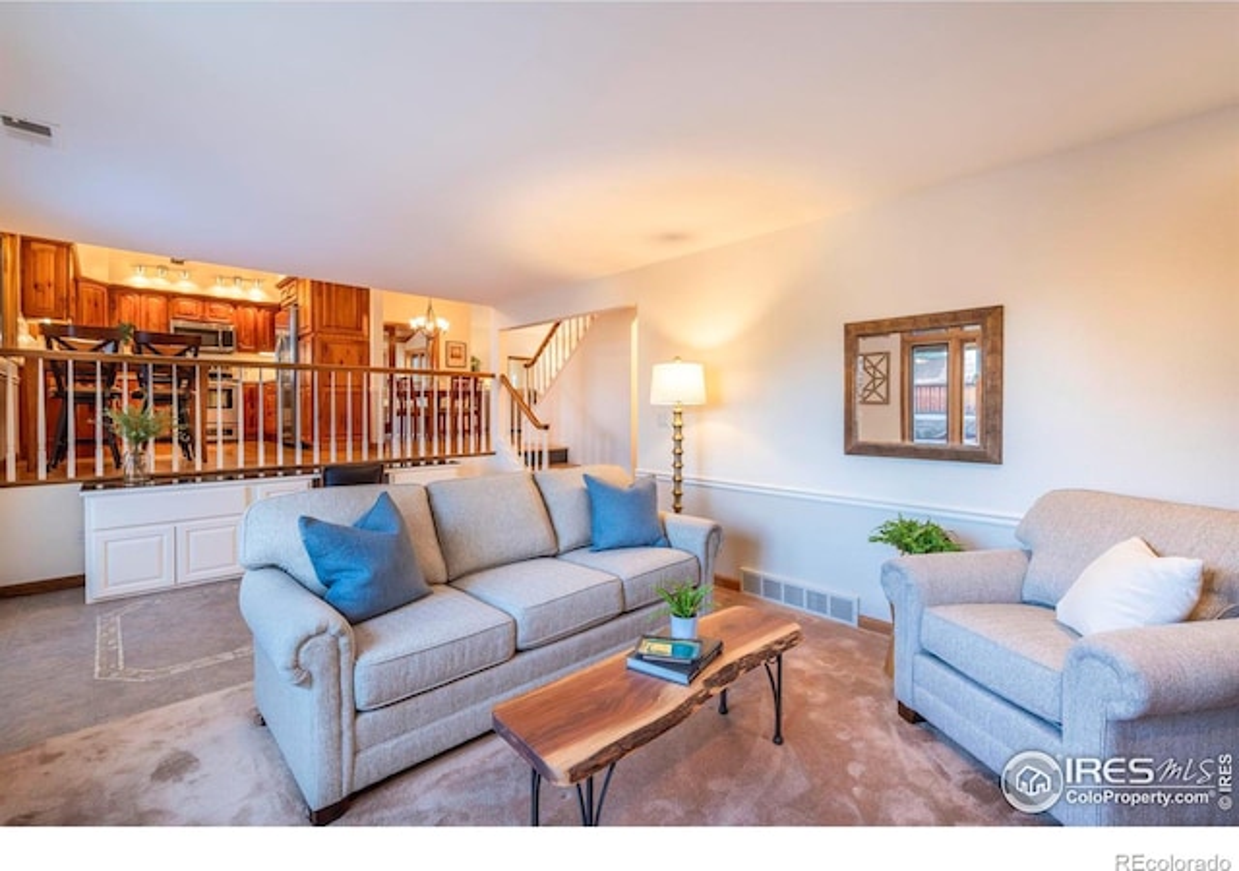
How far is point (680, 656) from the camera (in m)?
1.79
